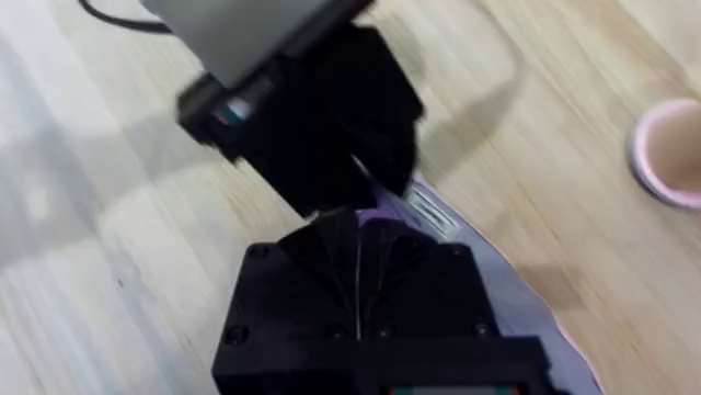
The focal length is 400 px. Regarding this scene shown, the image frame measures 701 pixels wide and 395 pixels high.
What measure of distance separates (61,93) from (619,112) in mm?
476

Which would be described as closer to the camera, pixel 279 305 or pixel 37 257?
pixel 279 305

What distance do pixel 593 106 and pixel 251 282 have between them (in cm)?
30.4

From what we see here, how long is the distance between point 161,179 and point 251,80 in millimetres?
226

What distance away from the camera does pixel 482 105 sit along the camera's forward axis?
32.9 centimetres

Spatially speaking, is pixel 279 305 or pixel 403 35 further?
pixel 403 35

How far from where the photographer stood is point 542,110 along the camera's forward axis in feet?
1.07

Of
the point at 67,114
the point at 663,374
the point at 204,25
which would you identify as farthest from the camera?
the point at 67,114

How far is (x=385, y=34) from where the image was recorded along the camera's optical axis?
13.60 inches

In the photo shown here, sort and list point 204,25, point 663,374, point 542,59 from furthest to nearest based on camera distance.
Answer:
point 542,59
point 663,374
point 204,25

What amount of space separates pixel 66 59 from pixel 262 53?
32.2cm

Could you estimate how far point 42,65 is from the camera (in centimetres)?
36.5

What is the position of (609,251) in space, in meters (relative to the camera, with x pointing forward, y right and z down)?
(0.302, 0.192, 0.045)

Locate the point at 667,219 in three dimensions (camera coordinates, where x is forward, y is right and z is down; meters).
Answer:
(0.303, 0.237, 0.021)

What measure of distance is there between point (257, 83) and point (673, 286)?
326 mm

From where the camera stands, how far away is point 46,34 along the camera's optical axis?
1.213 ft

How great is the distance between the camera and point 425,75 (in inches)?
13.27

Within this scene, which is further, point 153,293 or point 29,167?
point 29,167

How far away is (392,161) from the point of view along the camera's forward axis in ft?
0.72

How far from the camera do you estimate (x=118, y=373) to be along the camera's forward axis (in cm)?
31.5

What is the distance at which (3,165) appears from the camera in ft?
1.16

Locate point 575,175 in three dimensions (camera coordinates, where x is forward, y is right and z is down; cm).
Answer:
(31.4, 17.3, -1.3)

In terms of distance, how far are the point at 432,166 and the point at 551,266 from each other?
118mm
